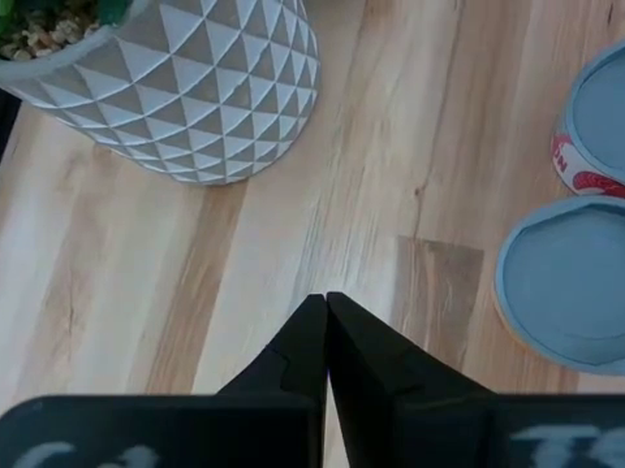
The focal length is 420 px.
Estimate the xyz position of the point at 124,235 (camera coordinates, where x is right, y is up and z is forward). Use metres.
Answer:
(-0.125, -0.001, 0.271)

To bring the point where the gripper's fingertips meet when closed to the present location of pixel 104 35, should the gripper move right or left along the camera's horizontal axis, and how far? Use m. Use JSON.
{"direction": "left", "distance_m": 0.069}

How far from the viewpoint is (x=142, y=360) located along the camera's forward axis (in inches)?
9.66

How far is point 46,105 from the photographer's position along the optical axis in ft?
0.512

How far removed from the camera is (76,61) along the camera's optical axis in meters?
0.132

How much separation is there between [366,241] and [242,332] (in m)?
0.084

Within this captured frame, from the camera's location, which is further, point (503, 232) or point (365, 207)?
point (365, 207)

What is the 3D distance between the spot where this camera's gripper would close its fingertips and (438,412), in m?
0.065

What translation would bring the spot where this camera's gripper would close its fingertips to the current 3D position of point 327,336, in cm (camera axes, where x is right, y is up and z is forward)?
(0.0, 0.0, -2.8)

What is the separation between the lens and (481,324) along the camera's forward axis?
19.6cm

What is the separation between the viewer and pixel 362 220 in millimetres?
224

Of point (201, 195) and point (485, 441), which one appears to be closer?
point (485, 441)

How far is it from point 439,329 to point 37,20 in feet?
0.678

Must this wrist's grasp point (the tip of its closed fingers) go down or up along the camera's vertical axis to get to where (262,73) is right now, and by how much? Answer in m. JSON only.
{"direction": "up", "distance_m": 0.091}

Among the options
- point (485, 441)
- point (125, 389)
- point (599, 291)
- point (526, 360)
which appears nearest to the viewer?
point (485, 441)

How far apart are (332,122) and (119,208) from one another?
154mm

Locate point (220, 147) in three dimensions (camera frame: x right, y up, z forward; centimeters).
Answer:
(-4.5, 4.2, 20.4)

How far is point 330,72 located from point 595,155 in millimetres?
143

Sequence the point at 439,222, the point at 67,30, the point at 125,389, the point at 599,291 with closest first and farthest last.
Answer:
1. the point at 67,30
2. the point at 599,291
3. the point at 439,222
4. the point at 125,389

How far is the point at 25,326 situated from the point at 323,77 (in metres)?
0.263

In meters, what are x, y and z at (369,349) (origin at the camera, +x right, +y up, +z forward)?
(0.010, -0.020, 0.074)

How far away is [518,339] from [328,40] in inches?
7.62

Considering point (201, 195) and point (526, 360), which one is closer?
point (526, 360)

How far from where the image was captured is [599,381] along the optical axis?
17.8 centimetres

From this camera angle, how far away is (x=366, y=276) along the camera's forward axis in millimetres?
217

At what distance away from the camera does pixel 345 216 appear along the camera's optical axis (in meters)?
0.227

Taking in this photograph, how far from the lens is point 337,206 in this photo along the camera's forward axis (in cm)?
23.0
